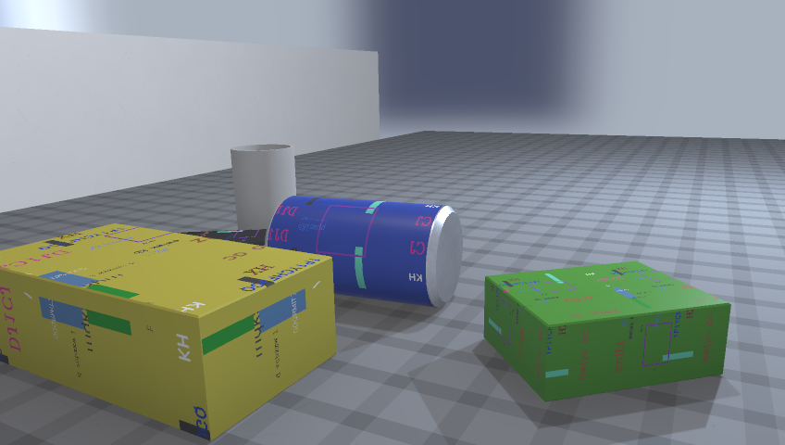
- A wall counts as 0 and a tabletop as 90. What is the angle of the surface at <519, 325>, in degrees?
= 0
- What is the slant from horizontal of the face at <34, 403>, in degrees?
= 0
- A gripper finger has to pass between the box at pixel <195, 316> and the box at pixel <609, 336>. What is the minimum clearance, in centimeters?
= 8.4
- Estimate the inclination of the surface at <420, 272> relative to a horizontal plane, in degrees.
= 89
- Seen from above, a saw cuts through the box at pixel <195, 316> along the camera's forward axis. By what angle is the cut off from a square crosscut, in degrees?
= 29
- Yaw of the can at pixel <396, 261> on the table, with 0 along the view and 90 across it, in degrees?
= 67
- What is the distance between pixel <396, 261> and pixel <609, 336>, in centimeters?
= 13.5
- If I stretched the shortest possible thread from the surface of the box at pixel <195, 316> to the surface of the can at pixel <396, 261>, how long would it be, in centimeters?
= 4.7
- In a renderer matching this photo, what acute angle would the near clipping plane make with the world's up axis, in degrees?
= 13
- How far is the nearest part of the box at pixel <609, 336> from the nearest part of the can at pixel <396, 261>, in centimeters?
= 3.6
